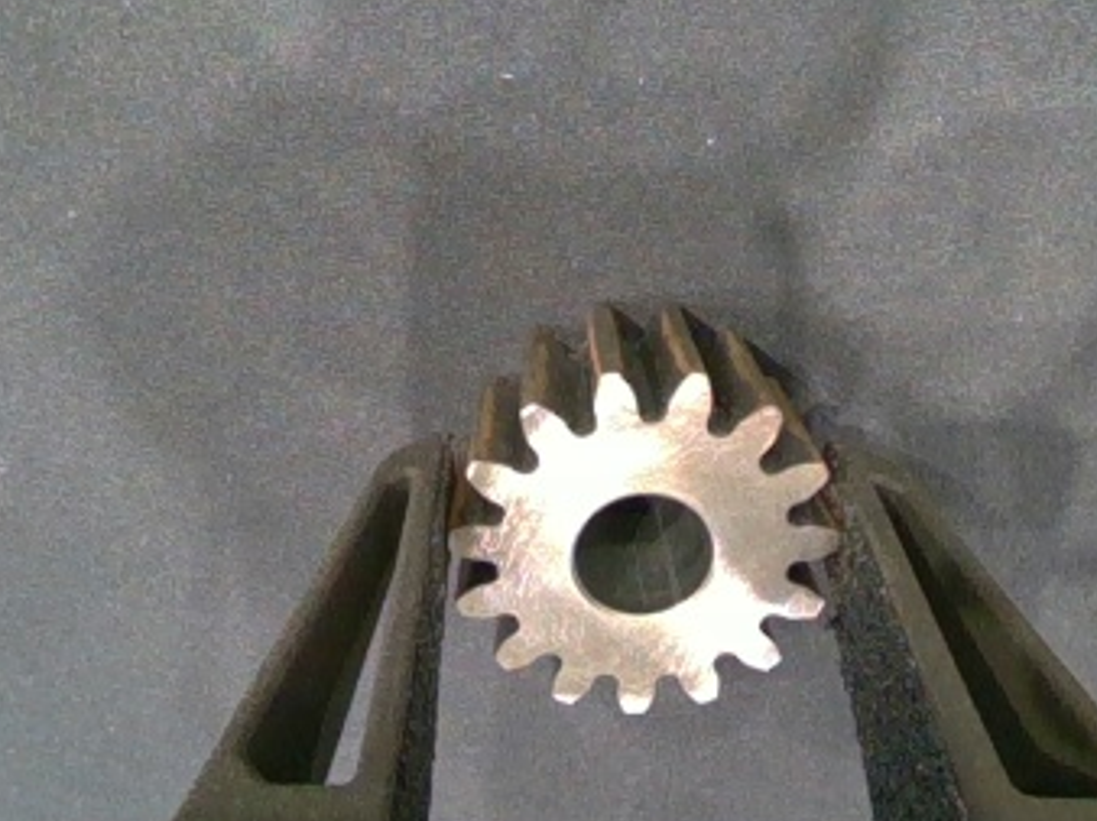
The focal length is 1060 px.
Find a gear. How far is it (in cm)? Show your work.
Location: (650, 472)
Endpoints: (465, 473), (833, 550)
Apparent size = sqrt((833 - 465)^2 + (550 - 473)^2) = 376 px
Real size ≈ 4.3 cm
Distance from the camera = focal length * real size / apparent size = 1060 * 4.3 / 376 = 12.1 cm
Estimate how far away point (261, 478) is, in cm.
13.8
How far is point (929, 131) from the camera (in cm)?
12.0
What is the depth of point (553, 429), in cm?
11.1
